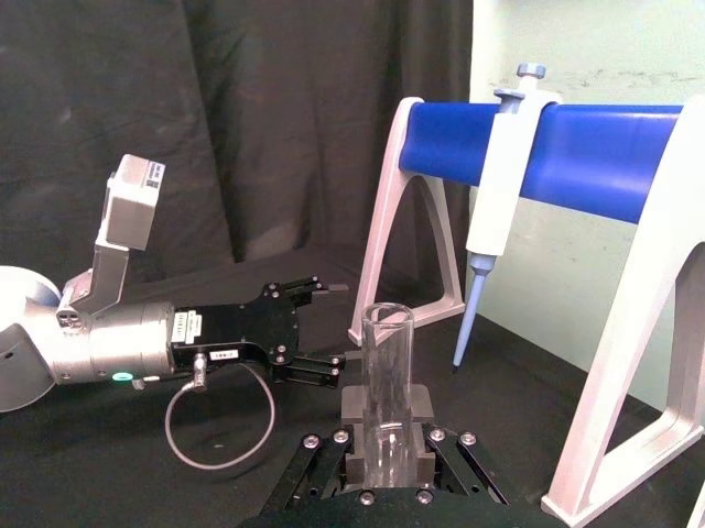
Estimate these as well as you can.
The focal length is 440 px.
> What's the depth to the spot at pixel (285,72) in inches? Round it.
about 28 inches
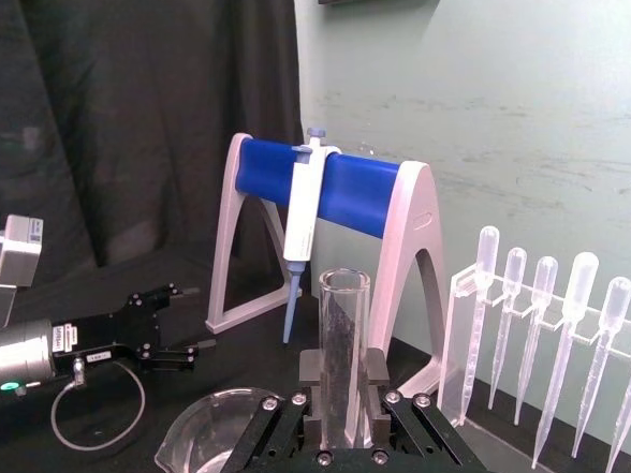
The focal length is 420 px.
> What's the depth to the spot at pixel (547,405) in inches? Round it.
about 13 inches
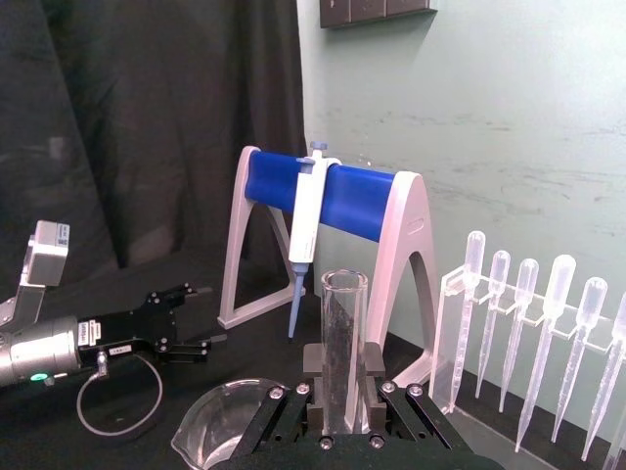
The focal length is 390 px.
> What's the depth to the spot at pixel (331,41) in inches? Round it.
about 34 inches
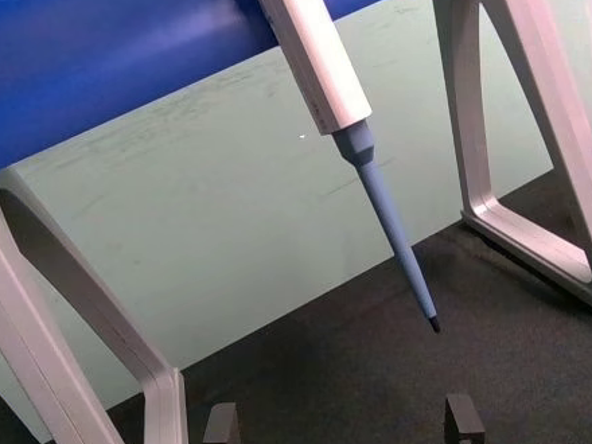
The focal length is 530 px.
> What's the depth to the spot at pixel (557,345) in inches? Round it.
about 12 inches
